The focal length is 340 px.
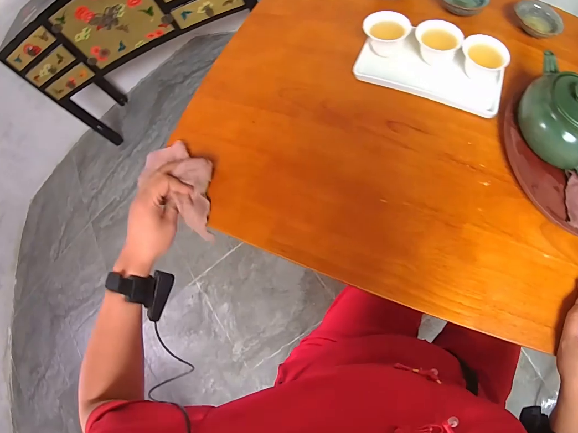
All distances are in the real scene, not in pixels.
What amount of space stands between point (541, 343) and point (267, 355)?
0.94 meters

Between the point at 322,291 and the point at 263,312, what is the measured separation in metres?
0.22

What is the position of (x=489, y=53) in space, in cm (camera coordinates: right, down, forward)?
(25.2, -21.7, 34.9)

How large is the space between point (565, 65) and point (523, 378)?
1.03m

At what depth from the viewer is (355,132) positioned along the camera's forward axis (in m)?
0.43

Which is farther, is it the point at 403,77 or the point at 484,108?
the point at 403,77

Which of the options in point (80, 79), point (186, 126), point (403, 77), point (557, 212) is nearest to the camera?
point (557, 212)

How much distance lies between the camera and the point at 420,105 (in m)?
0.43

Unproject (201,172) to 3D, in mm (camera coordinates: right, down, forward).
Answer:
(-118, -58, 447)

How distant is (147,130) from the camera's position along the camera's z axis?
1.53 m

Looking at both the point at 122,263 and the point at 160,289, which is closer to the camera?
the point at 122,263

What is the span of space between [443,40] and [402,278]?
31.9cm

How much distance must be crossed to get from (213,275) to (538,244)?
108.5cm

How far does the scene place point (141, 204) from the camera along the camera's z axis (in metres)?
0.41

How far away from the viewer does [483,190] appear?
368 mm

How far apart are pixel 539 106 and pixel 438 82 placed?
5.74 inches

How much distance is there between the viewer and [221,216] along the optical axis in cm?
44.5

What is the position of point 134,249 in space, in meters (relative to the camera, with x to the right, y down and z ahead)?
(-0.194, 0.040, 0.395)

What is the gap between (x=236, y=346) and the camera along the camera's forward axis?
1148mm

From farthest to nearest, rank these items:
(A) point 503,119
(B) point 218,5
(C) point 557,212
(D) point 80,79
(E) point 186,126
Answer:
1. (D) point 80,79
2. (B) point 218,5
3. (E) point 186,126
4. (A) point 503,119
5. (C) point 557,212

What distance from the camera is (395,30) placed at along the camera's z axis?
1.308ft

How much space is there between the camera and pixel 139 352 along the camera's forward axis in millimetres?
388
